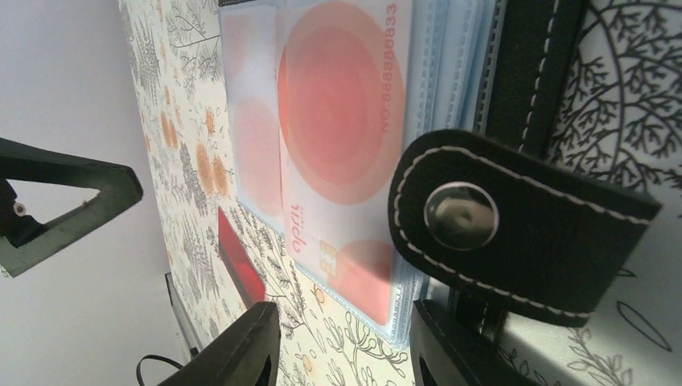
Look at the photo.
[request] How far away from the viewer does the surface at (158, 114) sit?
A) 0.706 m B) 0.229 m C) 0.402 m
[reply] C
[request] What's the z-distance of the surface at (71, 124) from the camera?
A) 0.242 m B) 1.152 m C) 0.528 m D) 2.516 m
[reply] C
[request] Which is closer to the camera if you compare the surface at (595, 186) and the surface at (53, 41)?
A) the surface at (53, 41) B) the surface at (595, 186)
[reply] B
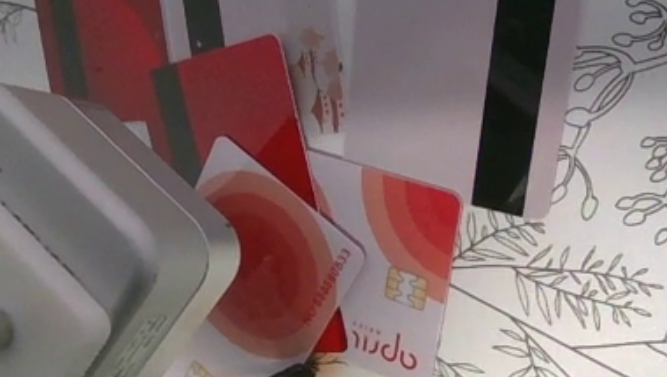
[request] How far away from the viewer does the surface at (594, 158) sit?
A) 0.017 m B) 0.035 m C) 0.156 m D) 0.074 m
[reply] C
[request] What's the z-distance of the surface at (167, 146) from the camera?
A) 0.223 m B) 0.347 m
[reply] A
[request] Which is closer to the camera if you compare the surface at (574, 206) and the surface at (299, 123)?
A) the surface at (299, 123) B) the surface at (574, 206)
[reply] B
